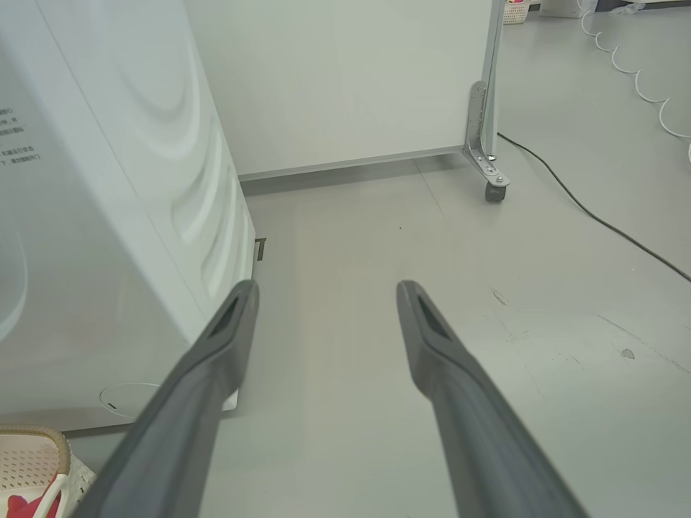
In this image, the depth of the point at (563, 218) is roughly 823 mm.
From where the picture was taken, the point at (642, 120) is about 1170 mm away.
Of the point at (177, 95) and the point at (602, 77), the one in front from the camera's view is the point at (177, 95).
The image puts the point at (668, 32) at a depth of 1966 mm.
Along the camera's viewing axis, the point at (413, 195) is 950 mm out.
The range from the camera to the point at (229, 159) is 705 mm.
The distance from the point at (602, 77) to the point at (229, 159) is 1578 mm.
